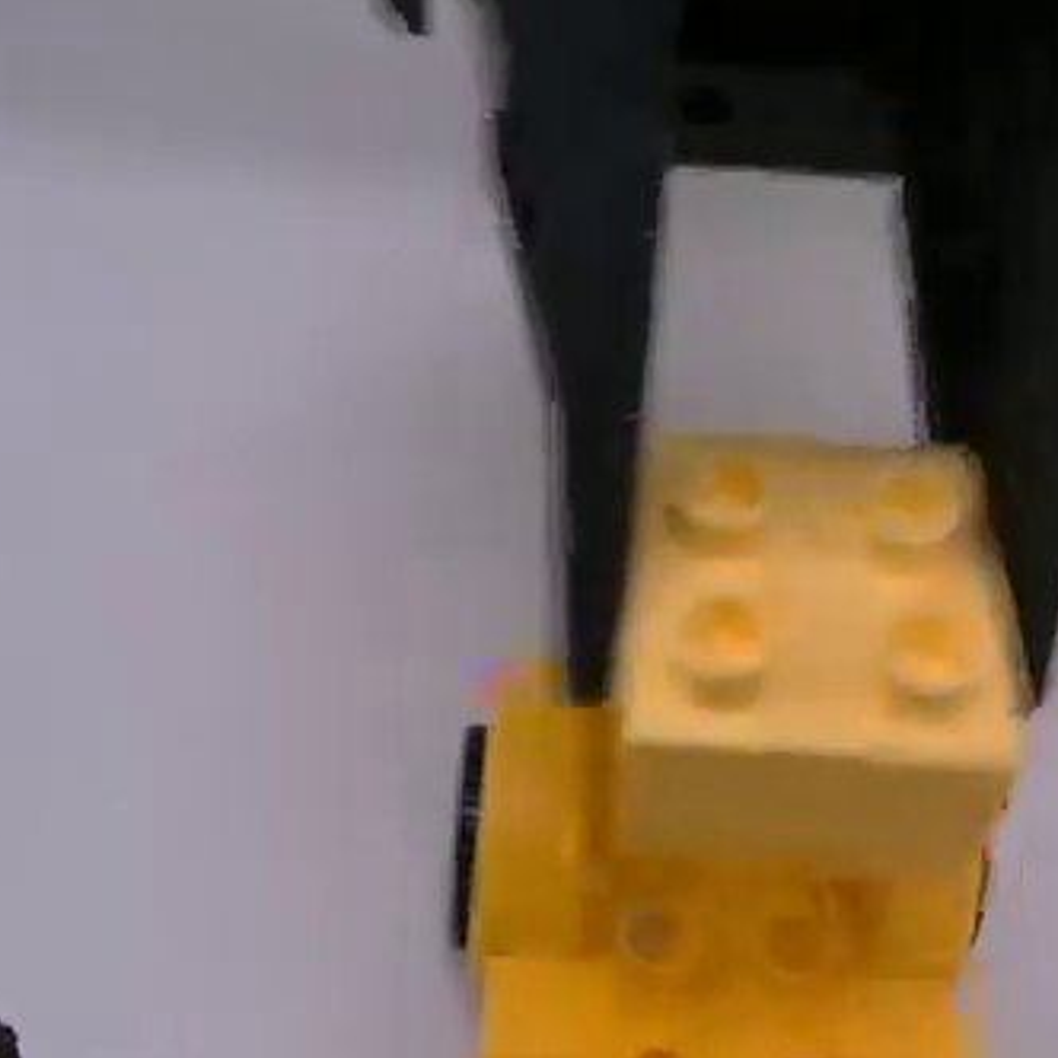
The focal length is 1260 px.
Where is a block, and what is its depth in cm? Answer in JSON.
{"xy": [820, 667], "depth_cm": 10.6}
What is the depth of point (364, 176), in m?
0.262
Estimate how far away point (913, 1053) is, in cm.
13.3
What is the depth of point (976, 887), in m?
0.138
